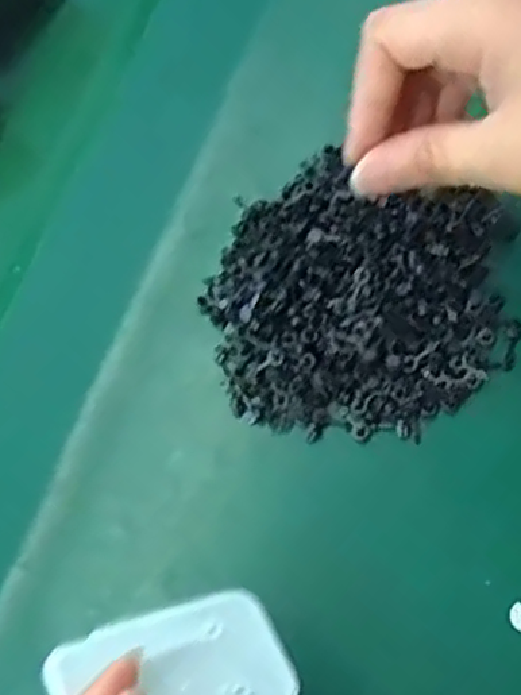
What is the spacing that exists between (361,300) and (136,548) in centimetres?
13.2

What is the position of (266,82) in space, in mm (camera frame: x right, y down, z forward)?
(3, -122, 404)

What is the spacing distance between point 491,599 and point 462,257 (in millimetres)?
137

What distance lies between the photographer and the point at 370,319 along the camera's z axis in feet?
1.12

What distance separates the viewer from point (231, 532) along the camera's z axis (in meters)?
0.33

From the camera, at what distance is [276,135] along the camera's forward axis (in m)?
0.39

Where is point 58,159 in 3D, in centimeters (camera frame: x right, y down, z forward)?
(-9.4, -8.7, 40.6)

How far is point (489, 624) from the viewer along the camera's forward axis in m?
0.31

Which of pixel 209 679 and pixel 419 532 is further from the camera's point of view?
pixel 419 532

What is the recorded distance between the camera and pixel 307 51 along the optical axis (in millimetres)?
407

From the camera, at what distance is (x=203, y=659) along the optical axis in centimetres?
25.5

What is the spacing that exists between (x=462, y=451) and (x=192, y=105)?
0.21m

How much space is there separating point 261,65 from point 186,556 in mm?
230

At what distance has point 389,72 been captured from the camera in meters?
0.28

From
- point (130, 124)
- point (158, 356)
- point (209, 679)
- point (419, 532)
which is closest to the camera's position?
point (209, 679)

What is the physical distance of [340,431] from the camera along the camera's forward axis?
33.6cm

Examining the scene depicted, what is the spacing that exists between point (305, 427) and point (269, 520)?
4.0 cm

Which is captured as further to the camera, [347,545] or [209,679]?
[347,545]

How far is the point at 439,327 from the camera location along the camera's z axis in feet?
1.11

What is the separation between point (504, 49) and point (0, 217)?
0.25m

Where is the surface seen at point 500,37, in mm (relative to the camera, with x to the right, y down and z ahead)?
(71, -92, 258)

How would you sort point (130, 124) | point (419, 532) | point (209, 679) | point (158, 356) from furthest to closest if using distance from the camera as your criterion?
point (130, 124)
point (158, 356)
point (419, 532)
point (209, 679)
